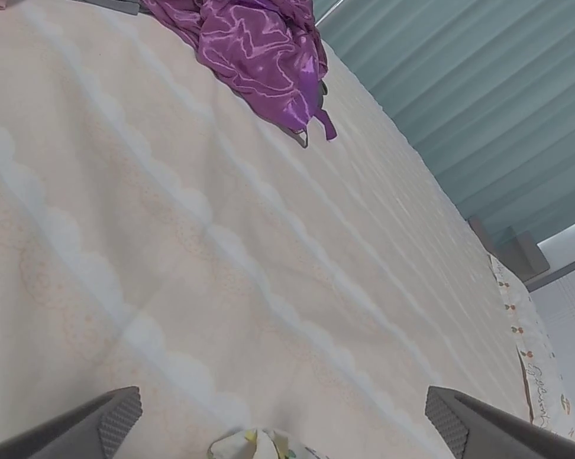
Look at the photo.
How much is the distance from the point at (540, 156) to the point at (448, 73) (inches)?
25.2 inches
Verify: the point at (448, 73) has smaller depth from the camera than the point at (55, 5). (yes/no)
no
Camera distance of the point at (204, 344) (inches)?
5.5 inches
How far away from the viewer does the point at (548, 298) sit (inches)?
44.8 inches
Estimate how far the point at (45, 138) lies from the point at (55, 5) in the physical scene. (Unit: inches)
6.3 inches
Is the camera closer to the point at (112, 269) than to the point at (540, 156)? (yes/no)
yes
